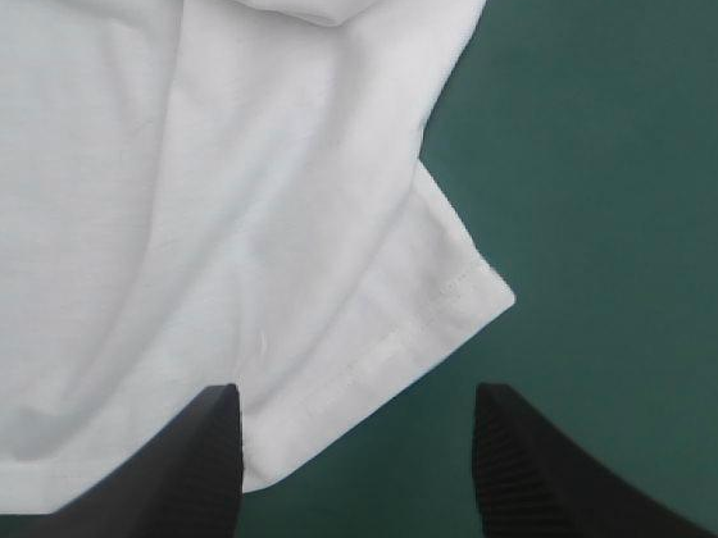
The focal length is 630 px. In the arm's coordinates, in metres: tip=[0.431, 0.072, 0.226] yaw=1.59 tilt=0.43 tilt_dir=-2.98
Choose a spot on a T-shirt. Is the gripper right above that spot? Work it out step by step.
T-shirt: pixel (189, 200)
Spot straight below the gripper: (368, 364)
Gap right in the picture ≈ -0.076 m
Gap up in the picture ≈ 0.065 m
Picture right, in the arm's axes = (cos(yaw), sin(yaw)) = (cos(1.59), sin(1.59)) = (-0.019, 1.000)
Picture up, in the arm's axes = (-sin(yaw), cos(yaw)) = (-1.000, -0.019)
Move = gap right · picture right + gap up · picture up = -0.076 · (-0.019, 1.000) + 0.065 · (-1.000, -0.019) = (-0.064, -0.077) m
Target = tip + move = (0.431, 0.072) + (-0.064, -0.077) = (0.367, -0.005) m
Length of the move = √((-0.064)² + (-0.077)²) = 0.100 m
Lined up (within 0.02 m)? 0.100 ≥ 0.02, so no
